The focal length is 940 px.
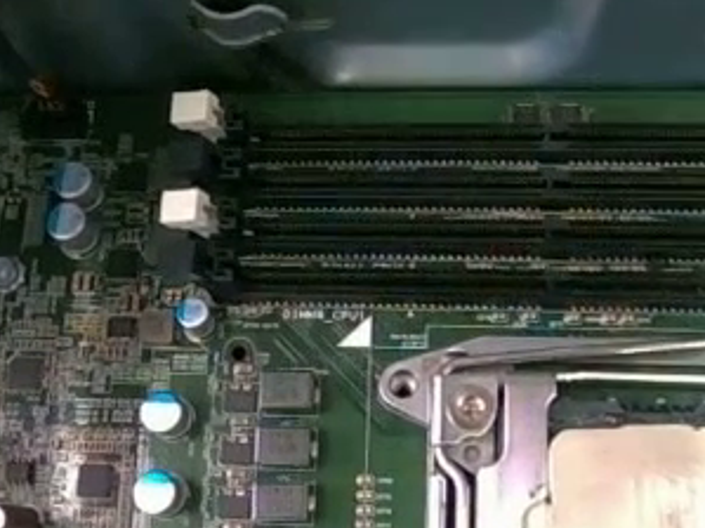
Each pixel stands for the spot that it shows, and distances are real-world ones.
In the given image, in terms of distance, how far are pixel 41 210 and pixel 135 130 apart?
0.086ft

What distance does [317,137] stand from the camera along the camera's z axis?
194 millimetres

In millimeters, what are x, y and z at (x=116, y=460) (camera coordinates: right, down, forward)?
(-46, 38, 177)

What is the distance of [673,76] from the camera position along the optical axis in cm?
19.4

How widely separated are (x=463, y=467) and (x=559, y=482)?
0.057 feet

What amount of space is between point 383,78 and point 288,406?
0.240 ft

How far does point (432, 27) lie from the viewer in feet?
0.62

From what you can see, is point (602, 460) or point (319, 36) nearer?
point (602, 460)

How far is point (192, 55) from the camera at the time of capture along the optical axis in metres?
0.19

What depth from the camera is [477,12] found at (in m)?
0.18

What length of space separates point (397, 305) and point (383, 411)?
0.070ft

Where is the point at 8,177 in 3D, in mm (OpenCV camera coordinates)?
(-73, -18, 199)

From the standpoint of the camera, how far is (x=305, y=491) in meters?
0.17

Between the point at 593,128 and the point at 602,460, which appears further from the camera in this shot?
the point at 593,128

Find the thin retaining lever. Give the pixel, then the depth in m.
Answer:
(637, 350), 0.175 m

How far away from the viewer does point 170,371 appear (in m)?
0.18

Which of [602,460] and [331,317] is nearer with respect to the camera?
[602,460]

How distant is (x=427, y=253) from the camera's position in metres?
0.19

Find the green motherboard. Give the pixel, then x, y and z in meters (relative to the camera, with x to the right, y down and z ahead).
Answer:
[50,496], at (-0.059, 0.045, 0.176)
